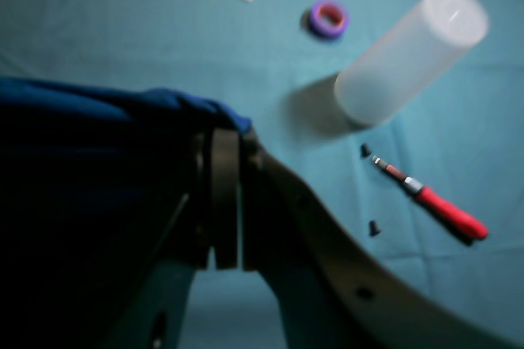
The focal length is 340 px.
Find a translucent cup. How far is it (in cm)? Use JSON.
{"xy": [410, 54], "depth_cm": 29.5}
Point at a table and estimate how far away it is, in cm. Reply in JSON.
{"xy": [515, 130], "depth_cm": 46.0}
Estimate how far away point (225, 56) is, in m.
0.376
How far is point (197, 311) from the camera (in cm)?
27.6
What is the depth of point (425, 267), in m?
0.345
